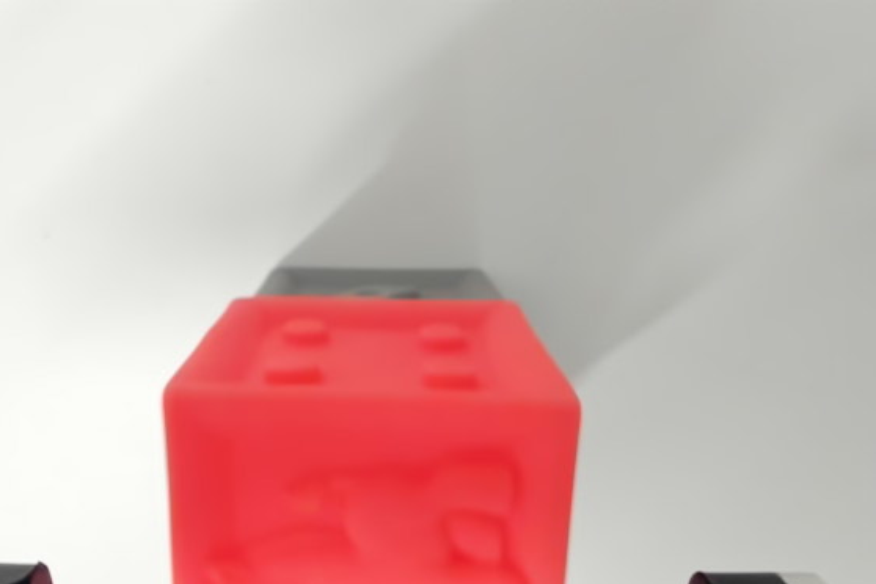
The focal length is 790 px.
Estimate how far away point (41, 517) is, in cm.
22.1
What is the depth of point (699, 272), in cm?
20.1
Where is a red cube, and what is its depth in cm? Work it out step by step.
Position in the image: (371, 451)
Endpoints: (172, 515), (569, 518)
Size in the image = sqrt((569 - 172)**2 + (518 - 515)**2) = 397 px
Physical size ~ 5.2 cm
Distance = focal length * physical size / size in the image = 790 * 5.2 / 397 = 10.3 cm
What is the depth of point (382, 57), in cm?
18.6
